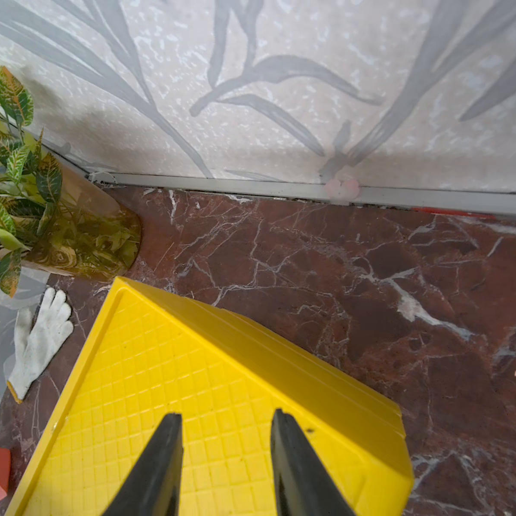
Please estimate how far the yellow box near 173,353 lies ahead of the gripper tips along its pointing axis. Use meters. Format: JSON

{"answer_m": 0.061}

Is the yellow box near 173,353 leftward or rightward of the gripper? Format: JSON

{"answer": "left"}

